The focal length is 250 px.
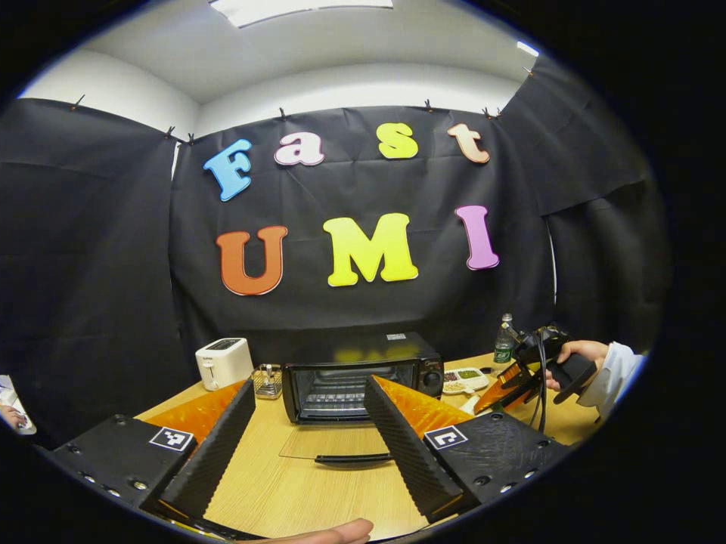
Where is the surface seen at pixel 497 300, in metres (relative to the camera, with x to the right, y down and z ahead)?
(0.568, 0.126, 0.893)

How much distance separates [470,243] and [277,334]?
0.85 metres

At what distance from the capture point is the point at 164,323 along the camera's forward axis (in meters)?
0.71

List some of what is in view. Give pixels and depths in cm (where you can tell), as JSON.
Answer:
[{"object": "small wire holder", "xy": [268, 380]}, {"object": "black electric oven", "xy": [360, 375]}, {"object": "white toaster", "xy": [222, 360], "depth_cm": 55.9}]

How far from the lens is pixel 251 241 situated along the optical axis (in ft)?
2.91

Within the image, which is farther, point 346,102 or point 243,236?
point 346,102

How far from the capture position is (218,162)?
35.18 inches

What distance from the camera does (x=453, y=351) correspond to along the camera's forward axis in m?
0.87

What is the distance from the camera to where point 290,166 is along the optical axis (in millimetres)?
925

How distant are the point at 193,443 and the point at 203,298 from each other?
38.36 inches

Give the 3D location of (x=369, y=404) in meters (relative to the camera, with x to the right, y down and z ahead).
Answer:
(0.008, 0.091, 0.128)

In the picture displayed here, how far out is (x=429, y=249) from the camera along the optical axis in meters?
0.91

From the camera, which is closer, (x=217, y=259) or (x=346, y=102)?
(x=217, y=259)

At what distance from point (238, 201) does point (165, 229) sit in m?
0.36

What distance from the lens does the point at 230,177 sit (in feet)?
2.95

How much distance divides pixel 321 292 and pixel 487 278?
0.67m

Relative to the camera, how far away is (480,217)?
0.91m
